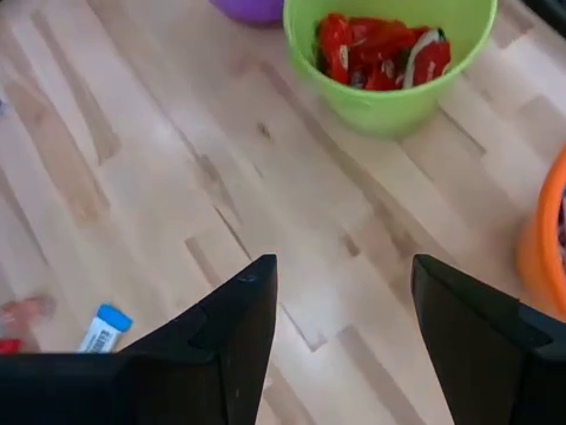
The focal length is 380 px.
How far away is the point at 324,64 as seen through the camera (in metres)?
0.334

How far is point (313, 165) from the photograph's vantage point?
369 mm

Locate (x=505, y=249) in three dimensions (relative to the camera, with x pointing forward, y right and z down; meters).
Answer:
(0.312, 0.190, 0.032)

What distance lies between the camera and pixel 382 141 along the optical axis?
0.357m

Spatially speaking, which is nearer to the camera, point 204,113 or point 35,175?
point 204,113

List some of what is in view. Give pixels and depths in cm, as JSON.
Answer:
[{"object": "orange bucket", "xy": [555, 202], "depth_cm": 19.1}]

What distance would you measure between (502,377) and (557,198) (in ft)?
0.557

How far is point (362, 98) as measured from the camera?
0.251m

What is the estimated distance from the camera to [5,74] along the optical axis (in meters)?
0.487

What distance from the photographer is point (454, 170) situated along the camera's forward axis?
336 millimetres

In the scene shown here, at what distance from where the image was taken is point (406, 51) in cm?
32.9

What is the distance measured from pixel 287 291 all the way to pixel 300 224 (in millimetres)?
62

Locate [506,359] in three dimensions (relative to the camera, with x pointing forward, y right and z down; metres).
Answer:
(0.063, 0.039, 0.026)

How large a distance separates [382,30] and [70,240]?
14.59 inches

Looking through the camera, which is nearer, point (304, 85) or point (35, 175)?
point (304, 85)

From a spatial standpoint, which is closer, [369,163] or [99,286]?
[369,163]

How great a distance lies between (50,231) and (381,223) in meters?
0.342

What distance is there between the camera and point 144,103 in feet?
1.412
